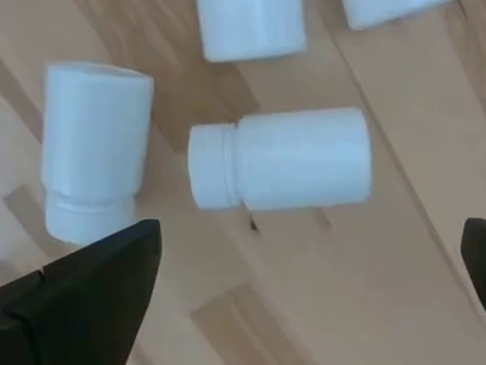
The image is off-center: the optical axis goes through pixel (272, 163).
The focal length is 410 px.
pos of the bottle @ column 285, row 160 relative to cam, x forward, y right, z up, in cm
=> (15.8, 0.4, 0.1)
